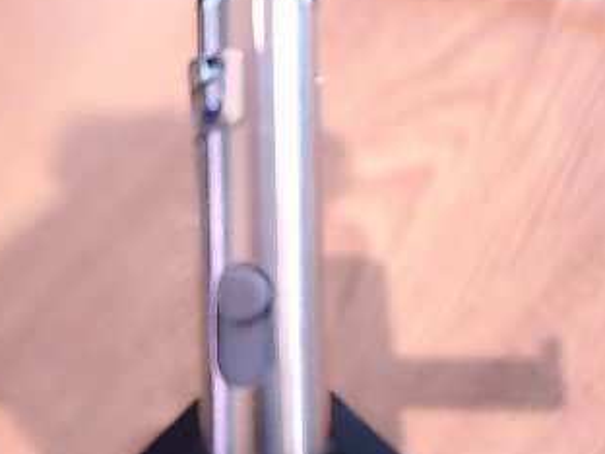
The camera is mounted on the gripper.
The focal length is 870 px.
Next, the distance between the metallic laser pointer located at (254,162) and the spot at pixel (435,129). 0.196 metres or so.
Say the depth of the metallic laser pointer located at (254,162). Looks like 0.105 metres.
Compared with the spot at pixel (299,208), is the spot at pixel (51,359) closer to the camera? True or false? False
how far is it the spot at pixel (377,59) to the spot at pixel (299,208) About 0.204 metres apart.
From this vantage point, how far off is the spot at pixel (439,270)? Close to 0.281 metres.
In this picture, how far from the camera is the spot at pixel (377,59)? Somewhere near 0.301 metres.
